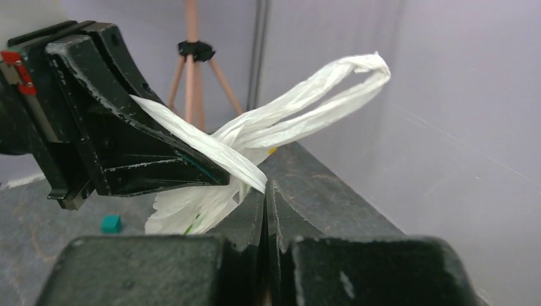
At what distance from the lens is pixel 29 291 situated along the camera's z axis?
0.41 metres

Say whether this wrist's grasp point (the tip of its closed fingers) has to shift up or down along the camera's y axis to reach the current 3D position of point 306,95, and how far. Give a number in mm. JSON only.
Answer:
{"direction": "up", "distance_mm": 54}

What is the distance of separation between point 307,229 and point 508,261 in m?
0.55

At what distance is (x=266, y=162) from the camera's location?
70.5 cm

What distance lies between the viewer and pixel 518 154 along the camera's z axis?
399mm

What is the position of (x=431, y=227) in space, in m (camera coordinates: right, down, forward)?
(0.319, 0.145, 0.538)

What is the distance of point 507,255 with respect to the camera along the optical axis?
0.45 metres

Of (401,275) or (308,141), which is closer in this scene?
(401,275)

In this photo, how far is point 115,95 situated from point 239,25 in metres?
0.65

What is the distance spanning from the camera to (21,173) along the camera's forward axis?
1.921 ft

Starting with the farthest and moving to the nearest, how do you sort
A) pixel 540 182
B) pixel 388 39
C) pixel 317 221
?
pixel 317 221
pixel 388 39
pixel 540 182

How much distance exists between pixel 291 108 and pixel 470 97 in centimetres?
39.9

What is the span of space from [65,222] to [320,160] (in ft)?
1.88

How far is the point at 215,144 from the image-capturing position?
16.0 cm

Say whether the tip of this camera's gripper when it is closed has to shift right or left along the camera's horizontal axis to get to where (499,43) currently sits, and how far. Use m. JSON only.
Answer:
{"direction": "right", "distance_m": 0.325}

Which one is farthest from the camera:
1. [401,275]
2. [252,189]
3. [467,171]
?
[467,171]

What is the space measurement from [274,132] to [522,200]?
452 millimetres

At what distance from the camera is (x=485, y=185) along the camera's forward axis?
44.5 cm

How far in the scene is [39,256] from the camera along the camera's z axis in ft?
1.47

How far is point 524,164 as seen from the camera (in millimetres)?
398

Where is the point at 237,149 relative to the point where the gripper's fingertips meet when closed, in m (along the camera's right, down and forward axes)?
(-0.020, -0.020, 0.033)

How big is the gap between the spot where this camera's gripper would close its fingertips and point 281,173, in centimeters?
53.4

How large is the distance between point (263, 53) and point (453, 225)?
62.8 centimetres

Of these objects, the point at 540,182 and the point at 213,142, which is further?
the point at 540,182

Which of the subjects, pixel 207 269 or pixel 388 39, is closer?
pixel 207 269

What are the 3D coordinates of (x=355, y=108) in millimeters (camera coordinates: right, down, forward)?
(55, -29, 175)

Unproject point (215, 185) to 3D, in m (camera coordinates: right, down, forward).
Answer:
(-0.039, 0.023, 0.204)
